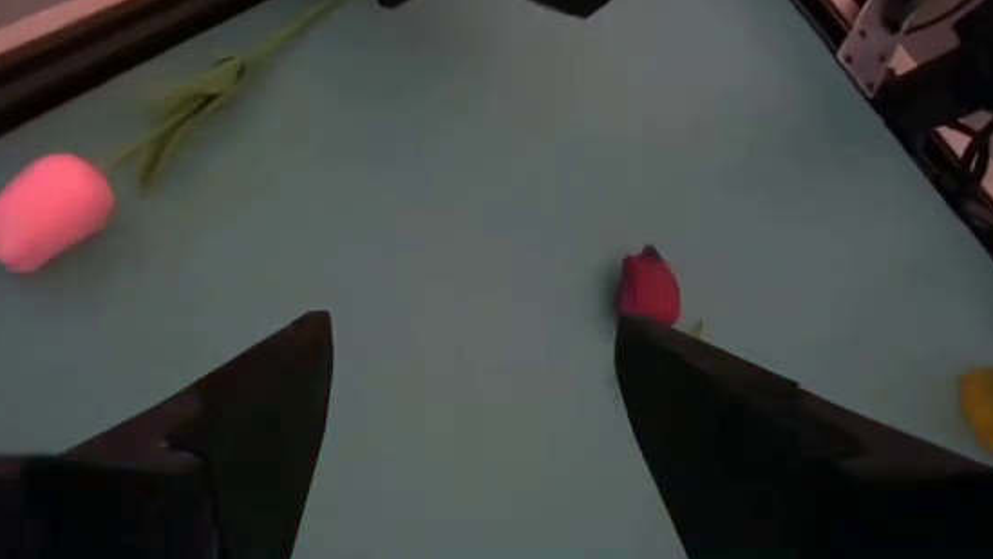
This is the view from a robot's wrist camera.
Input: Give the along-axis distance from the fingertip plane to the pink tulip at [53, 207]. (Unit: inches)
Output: Still 4.3in.
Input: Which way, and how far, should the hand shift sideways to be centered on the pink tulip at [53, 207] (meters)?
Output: I'd say 0.150m left.
